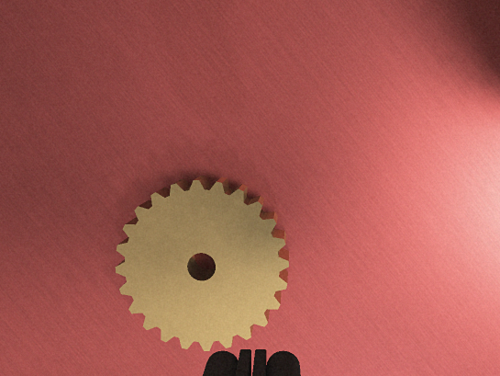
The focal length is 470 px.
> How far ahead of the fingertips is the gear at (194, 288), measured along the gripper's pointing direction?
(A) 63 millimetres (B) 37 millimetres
(B) 37 millimetres
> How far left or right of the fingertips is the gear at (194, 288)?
Left 19 millimetres.
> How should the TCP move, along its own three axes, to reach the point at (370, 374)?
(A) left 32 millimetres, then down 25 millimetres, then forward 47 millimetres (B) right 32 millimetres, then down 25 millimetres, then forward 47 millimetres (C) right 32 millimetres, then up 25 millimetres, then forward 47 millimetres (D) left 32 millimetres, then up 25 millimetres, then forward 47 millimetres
(B) right 32 millimetres, then down 25 millimetres, then forward 47 millimetres
